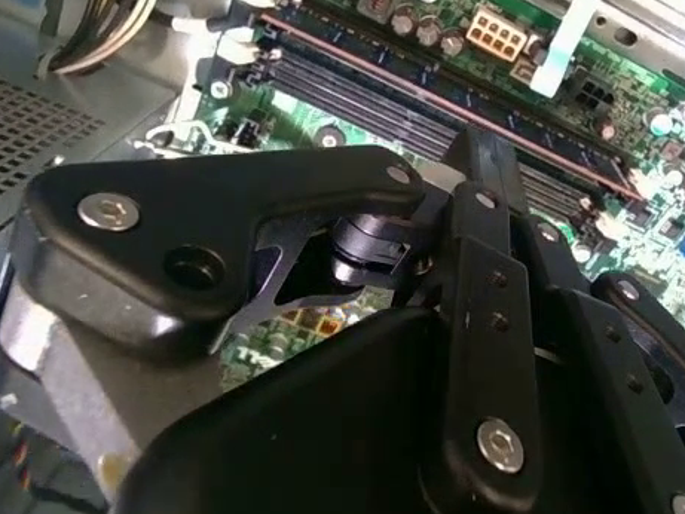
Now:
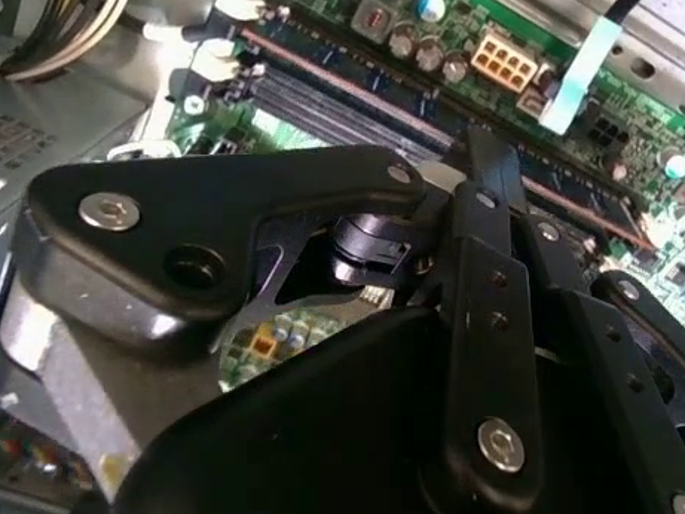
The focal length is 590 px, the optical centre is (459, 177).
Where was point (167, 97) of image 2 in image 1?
[194, 85]
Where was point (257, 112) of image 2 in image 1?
[276, 93]
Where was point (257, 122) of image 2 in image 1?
[277, 103]
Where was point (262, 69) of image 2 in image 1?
[279, 53]
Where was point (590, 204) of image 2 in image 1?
[582, 161]
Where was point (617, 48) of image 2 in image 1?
[600, 18]
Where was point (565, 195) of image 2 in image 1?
[558, 152]
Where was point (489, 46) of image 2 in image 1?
[482, 21]
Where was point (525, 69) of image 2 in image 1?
[515, 39]
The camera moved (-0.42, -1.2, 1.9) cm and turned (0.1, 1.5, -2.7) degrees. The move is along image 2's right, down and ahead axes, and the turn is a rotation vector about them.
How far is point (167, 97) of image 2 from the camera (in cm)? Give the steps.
In image 1: (194, 85)
Lens distortion: small
Corrected for the turn = (194, 85) rotated by (-0.1, -1.5, 2.7) degrees = (180, 72)
Shift in y = 72 − 97 = -25 px
Pixels from centre = 72 − 177 = -105 px
Depth = (focal length × move down − pixels from centre × move ahead) ÷ shift = (590 × (-1.2) − (-105) × 1.9) ÷ (-25) = (-708 − (-199.5)) ÷ (-25) = -508.5 ÷ (-25) = 20.3 cm
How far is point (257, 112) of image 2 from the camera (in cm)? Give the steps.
In image 1: (276, 93)
Lens distortion: small
Corrected for the turn = (276, 93) rotated by (-0.1, -1.5, 2.7) degrees = (263, 84)
Shift in y = 84 − 112 = -28 px
Pixels from centre = 84 − 177 = -93 px
Depth = (focal length × move down − pixels from centre × move ahead) ÷ shift = (590 × (-1.2) − (-93) × 1.9) ÷ (-28) = (-708 − (-176.7)) ÷ (-28) = -531.3 ÷ (-28) = 19.0 cm
